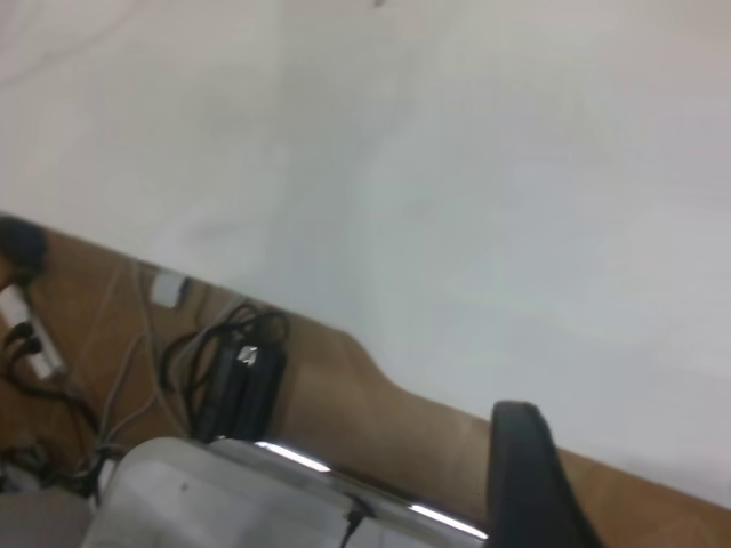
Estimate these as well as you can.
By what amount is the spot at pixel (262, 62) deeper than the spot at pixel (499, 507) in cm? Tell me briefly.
By about 45.5 centimeters.
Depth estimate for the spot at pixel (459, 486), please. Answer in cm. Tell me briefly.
About 138.9 centimeters from the camera.
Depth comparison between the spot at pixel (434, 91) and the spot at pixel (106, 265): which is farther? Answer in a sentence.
I think the spot at pixel (106, 265).
